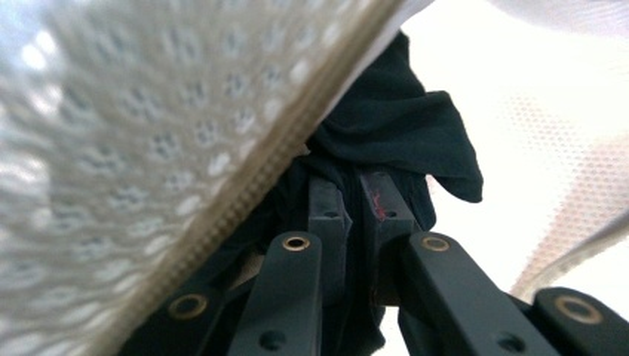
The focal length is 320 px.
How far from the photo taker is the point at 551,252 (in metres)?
0.158

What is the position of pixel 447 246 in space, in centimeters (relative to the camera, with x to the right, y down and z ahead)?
(2.9, 1.5, 7.1)

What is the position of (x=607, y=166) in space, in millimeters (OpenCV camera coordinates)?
(165, -6, 180)

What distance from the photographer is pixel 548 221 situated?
16.5 centimetres

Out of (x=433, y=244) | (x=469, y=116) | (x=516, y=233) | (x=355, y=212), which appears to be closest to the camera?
(x=433, y=244)

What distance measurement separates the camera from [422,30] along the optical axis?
0.730 ft

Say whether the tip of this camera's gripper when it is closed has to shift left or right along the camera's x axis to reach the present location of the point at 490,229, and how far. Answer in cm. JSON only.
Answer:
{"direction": "right", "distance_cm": 7.7}

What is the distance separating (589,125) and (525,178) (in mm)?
61

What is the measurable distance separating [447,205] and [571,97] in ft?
0.404

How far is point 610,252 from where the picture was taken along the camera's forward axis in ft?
0.525

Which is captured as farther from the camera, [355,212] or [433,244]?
[355,212]

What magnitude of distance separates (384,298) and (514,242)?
0.109 m

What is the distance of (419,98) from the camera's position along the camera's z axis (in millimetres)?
105

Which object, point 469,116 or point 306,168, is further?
point 469,116

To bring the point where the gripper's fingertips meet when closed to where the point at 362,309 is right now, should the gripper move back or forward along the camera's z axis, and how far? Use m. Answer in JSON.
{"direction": "back", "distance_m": 0.024}

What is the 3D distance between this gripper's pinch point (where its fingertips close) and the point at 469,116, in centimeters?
12.7

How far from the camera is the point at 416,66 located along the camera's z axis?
207 mm

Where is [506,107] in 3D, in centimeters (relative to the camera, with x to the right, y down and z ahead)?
(12.1, -4.5, 20.2)

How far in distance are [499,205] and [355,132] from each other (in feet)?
0.366

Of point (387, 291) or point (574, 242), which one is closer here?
point (387, 291)

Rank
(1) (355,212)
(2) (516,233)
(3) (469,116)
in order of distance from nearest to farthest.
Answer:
(1) (355,212), (2) (516,233), (3) (469,116)

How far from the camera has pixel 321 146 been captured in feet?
0.321

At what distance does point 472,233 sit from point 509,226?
2.3cm

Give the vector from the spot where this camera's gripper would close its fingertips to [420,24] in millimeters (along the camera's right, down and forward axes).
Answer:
(65, -116, 111)

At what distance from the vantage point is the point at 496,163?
0.180 metres

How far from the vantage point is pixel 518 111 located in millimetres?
200
